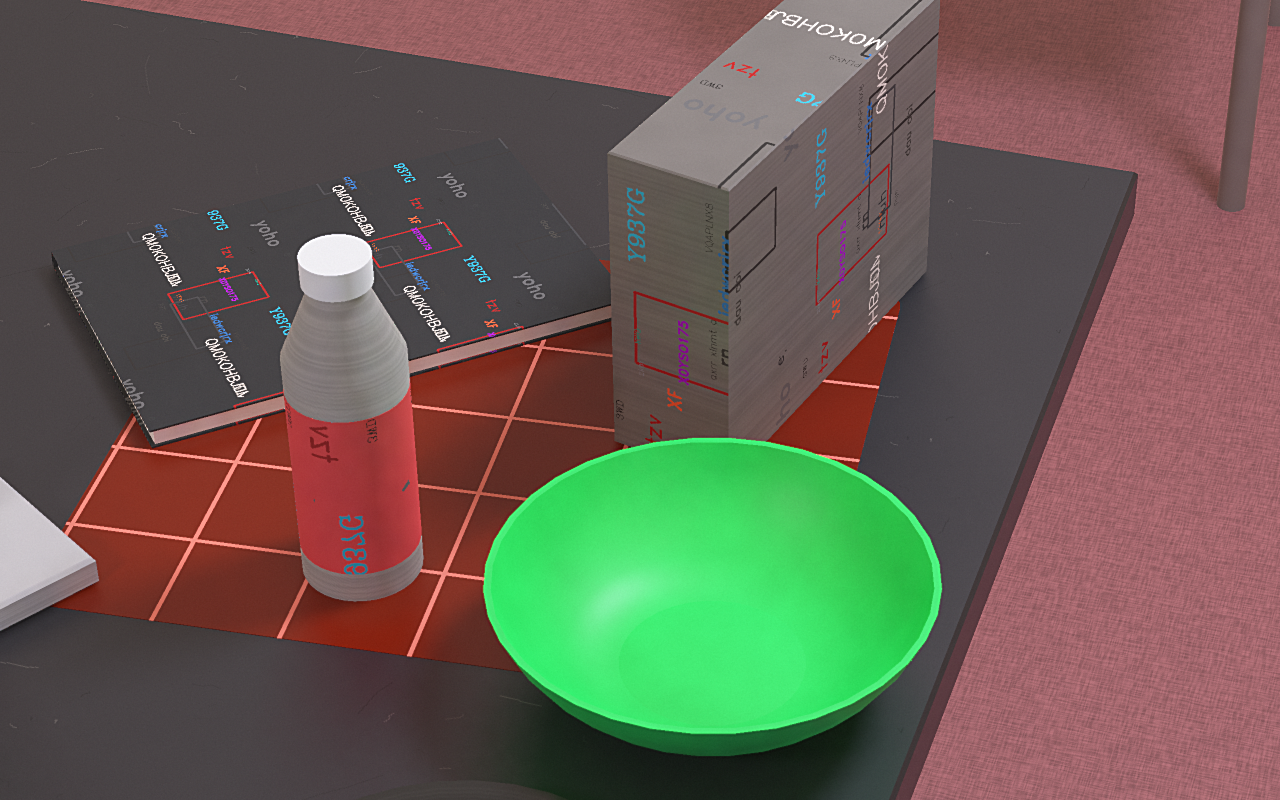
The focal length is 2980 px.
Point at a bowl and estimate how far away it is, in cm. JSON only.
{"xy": [712, 593], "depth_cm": 127.4}
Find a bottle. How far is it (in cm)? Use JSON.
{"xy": [350, 429], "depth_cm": 122.5}
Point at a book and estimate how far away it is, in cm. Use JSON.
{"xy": [240, 292], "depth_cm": 145.2}
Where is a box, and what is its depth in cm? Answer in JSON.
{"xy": [770, 217], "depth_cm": 129.3}
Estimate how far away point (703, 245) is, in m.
1.273
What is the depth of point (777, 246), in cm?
130.9
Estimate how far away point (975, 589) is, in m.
1.283
